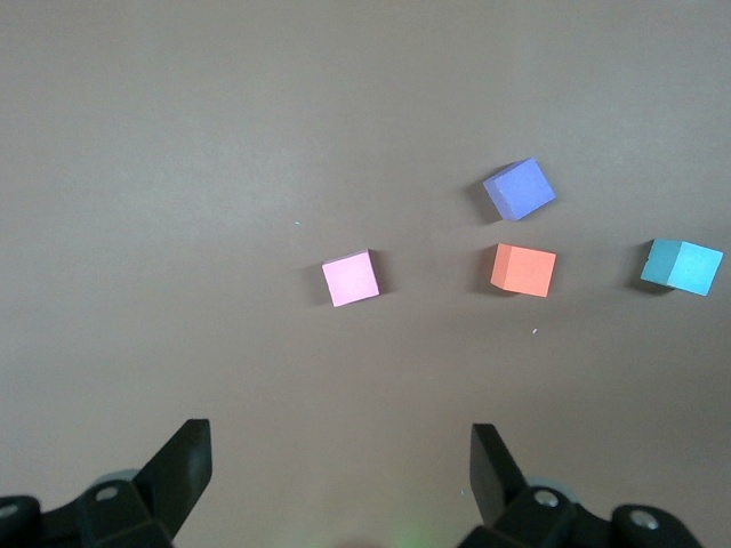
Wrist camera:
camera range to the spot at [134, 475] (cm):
11.6
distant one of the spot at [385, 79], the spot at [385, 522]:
spot at [385, 522]
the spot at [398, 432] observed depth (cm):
69.2
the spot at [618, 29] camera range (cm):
60.4
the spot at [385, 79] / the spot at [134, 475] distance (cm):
60.5
